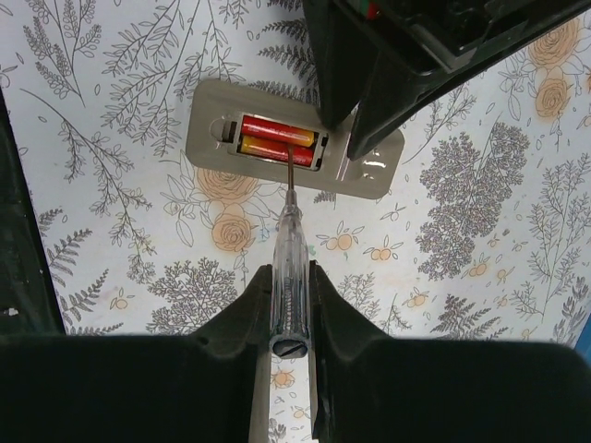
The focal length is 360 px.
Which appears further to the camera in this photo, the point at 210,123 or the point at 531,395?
the point at 210,123

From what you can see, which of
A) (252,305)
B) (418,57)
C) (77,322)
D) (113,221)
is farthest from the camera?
(77,322)

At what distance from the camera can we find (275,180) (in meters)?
0.22

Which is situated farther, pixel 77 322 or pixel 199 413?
pixel 77 322

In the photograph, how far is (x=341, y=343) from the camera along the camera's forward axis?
72 millimetres

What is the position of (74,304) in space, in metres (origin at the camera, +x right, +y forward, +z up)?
(-0.147, 0.238, -0.052)

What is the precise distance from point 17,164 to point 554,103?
35.6cm

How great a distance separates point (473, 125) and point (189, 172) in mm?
197

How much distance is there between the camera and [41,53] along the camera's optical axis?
183 millimetres

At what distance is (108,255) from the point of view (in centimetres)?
23.1

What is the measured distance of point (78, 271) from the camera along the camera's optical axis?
0.756 ft

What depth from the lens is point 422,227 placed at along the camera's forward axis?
278 millimetres

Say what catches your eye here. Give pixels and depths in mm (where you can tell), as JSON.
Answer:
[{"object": "slim grey plastic remote control", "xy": [208, 115], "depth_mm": 194}, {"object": "clear-handled screwdriver", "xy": [288, 249]}]

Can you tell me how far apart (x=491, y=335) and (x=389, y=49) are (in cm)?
31.9

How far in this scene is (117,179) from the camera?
0.704 feet

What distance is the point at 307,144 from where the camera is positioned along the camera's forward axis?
21.1 centimetres

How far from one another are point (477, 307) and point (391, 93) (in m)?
0.26

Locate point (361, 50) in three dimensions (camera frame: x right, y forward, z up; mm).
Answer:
(31, 168, 82)
